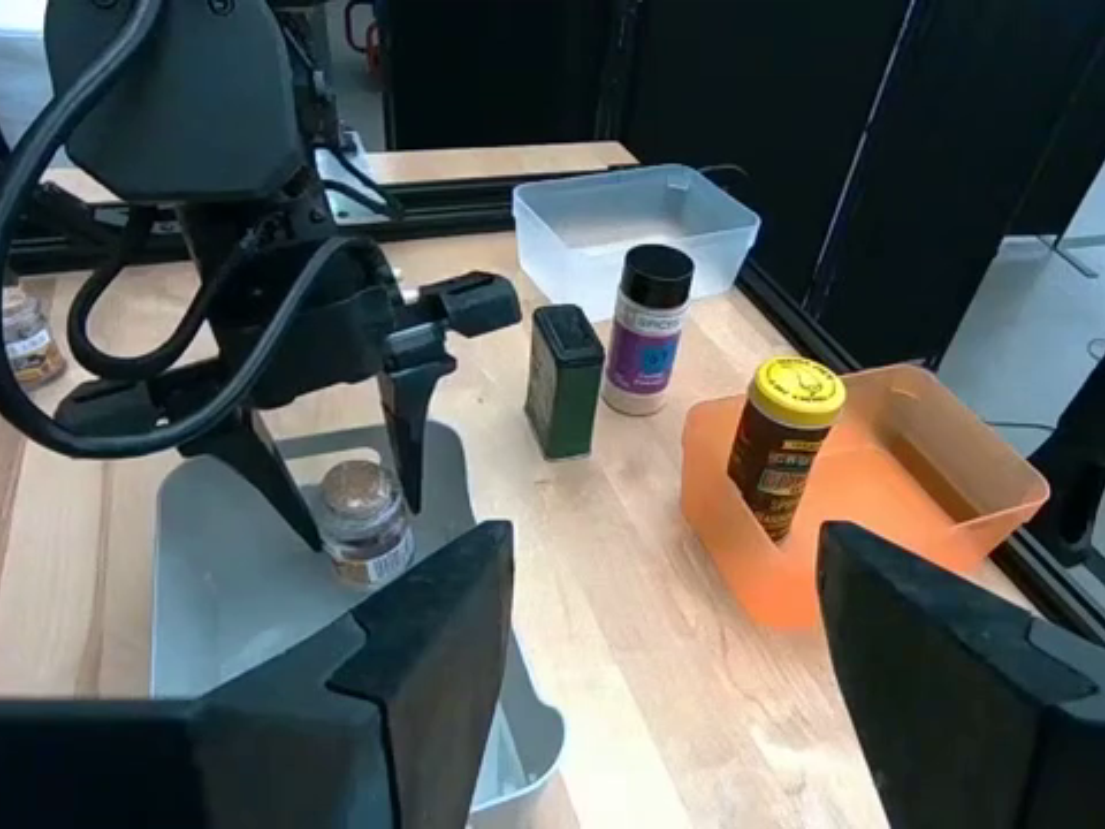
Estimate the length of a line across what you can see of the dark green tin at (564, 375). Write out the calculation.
Real span ≈ 9.9 cm
Opposite edges: (558, 460), (570, 304)
Apparent span = √((570 − 558)² + (460 − 304)²) = 156 px
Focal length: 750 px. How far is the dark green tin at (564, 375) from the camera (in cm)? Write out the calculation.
Distance = focal length × real span / apparent span = 750 × 9.9 / 156 = 47.6 cm
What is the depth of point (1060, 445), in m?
1.504
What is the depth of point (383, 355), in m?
0.265
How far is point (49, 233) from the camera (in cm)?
57.3
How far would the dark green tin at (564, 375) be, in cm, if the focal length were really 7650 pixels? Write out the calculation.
Distance = focal length × real span / apparent span = 7650 × 9.9 / 156 = 485.5 cm
